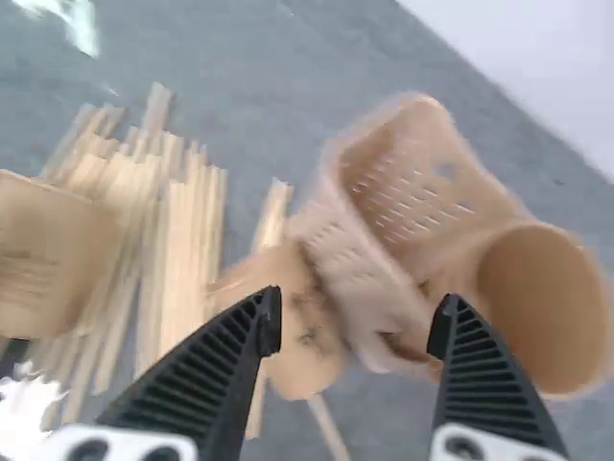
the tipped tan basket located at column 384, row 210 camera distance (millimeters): 320
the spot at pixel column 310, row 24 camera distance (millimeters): 406
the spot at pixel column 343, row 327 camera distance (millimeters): 331
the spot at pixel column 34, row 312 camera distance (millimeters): 243
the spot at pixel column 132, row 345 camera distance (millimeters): 303
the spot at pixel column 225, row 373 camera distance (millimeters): 96
